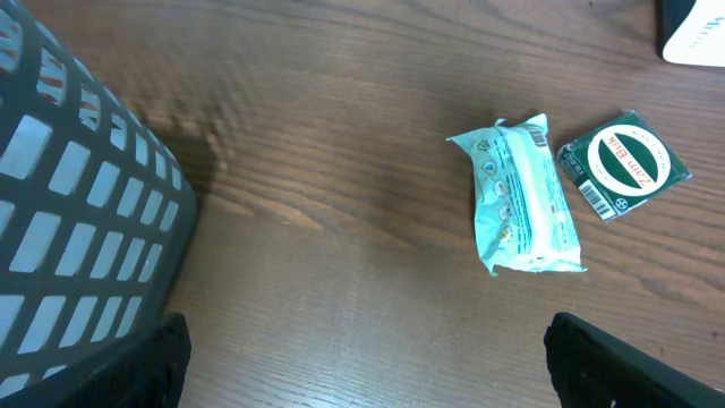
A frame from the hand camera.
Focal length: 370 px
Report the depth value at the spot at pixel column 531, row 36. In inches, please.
Its depth is about 13 in.

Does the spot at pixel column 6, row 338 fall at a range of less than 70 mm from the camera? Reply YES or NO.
NO

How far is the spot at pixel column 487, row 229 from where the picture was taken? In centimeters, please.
About 26 cm from the camera.

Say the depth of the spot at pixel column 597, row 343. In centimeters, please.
Around 7 cm.

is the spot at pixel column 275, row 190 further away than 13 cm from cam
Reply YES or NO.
YES

